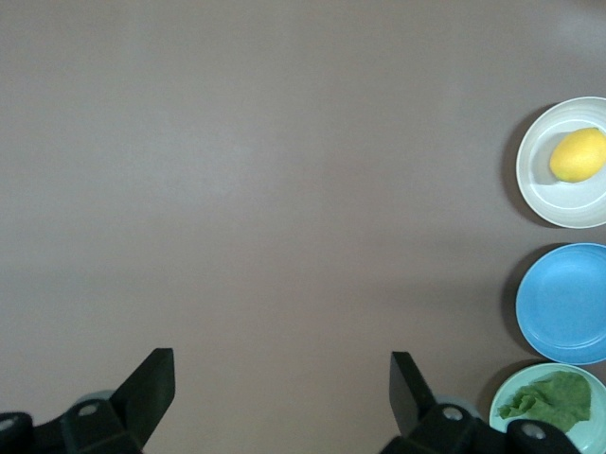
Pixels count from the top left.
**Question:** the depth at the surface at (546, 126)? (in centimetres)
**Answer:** about 55.9 cm

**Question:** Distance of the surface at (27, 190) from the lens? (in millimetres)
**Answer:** about 627 mm

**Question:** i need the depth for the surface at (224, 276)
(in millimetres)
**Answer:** about 623 mm

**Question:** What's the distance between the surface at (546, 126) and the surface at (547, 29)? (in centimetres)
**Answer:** about 14.8 cm

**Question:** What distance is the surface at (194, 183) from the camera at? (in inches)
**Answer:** about 24.1 in

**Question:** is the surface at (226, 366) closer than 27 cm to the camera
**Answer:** no

